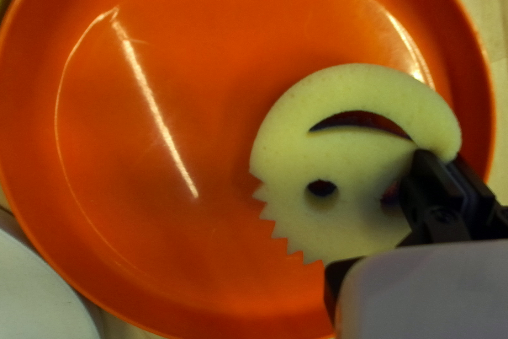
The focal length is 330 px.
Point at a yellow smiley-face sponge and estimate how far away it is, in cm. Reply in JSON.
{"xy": [351, 156], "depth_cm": 14.8}
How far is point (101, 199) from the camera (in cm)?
19.0
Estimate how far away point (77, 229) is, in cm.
19.0
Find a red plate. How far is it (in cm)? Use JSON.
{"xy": [188, 251], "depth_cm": 21.1}
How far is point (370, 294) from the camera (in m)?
0.068
